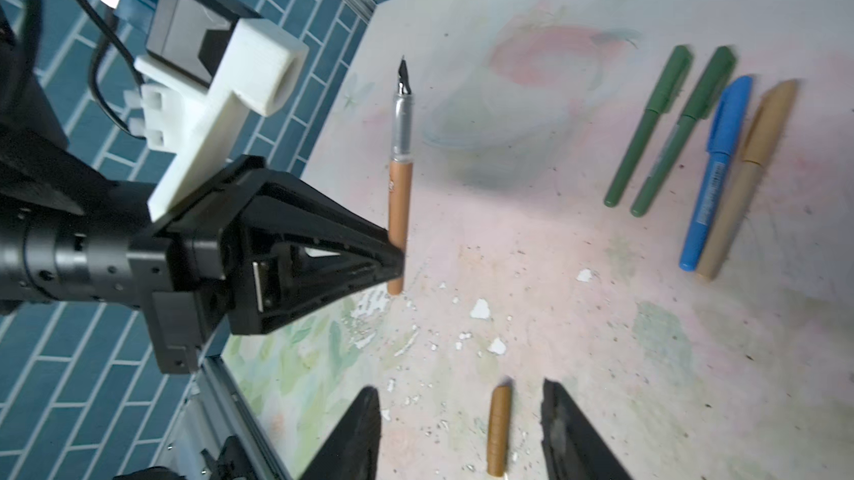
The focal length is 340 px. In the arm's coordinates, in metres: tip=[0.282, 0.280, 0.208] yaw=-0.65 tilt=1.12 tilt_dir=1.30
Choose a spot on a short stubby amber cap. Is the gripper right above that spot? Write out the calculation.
Short stubby amber cap: pixel (500, 431)
Where the gripper would land: (631, 411)
Gap right in the image ≈ -0.096 m
Gap up in the image ≈ -0.011 m
Image right, in the arm's axes = (cos(yaw), sin(yaw)) = (cos(-0.65), sin(-0.65)) = (0.796, -0.605)
Image up, in the arm's axes = (-sin(yaw), cos(yaw)) = (0.605, 0.796)
Move = gap right × image right + gap up × image up = -0.096 × (0.796, -0.605) + (-0.011) × (0.605, 0.796) = (-0.083, 0.049) m
Goal = tip + move = (0.282, 0.280) + (-0.083, 0.049) = (0.199, 0.329) m
Distance to move = √((-0.083)² + 0.049²) = 0.096 m
Lined up (within 0.02 m)? 0.096 ≥ 0.02, so no
